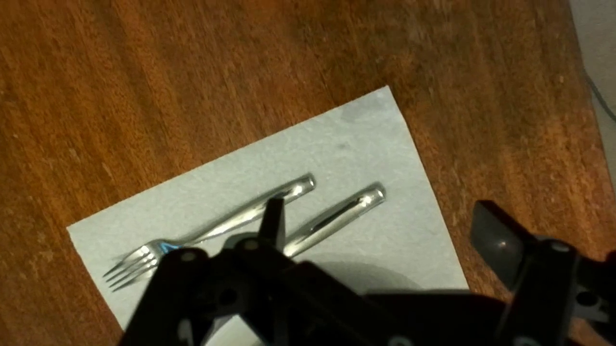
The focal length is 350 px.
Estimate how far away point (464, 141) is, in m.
0.261
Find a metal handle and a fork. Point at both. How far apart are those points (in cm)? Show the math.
Metal handle: at (289, 191), depth: about 26.9 cm
Fork: at (133, 269), depth: about 29.0 cm
Gap across the image: about 14.5 cm
Depth gap = 29.0 - 26.9 = 2.1 cm
Total distance = sqrt(gap across the image^2 + depth gap^2) = sqrt(14.5^2 + 2.1^2) = 14.7 cm
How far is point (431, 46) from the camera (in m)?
0.249
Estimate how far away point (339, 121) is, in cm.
26.1
